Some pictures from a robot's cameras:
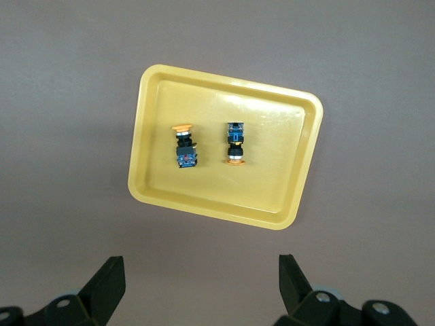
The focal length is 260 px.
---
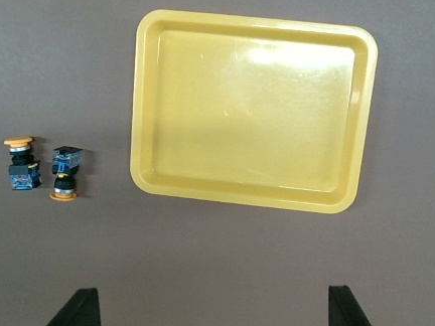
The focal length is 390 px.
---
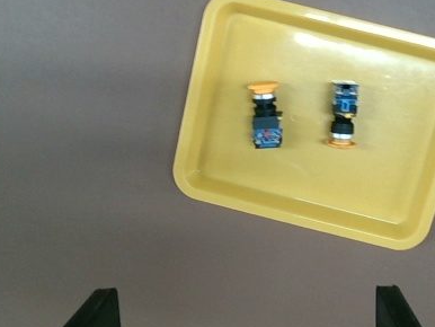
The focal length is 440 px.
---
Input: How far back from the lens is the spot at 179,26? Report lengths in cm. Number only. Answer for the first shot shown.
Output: 47.9
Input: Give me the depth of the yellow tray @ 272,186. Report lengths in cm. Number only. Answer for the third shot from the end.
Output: 52.3
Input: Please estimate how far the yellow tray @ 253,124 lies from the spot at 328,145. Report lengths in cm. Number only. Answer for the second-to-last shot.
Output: 11.4
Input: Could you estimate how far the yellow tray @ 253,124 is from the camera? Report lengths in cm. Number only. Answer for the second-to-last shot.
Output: 57.5
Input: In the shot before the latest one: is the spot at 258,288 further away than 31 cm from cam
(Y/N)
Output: Y.
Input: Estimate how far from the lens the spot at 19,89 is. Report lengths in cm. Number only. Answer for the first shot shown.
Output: 52.5
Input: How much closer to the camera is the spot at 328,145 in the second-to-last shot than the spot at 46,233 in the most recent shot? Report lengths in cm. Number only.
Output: 9.4
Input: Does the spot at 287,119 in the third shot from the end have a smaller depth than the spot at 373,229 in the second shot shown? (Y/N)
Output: Y.
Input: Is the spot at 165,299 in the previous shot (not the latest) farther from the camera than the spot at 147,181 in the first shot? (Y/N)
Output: Y.
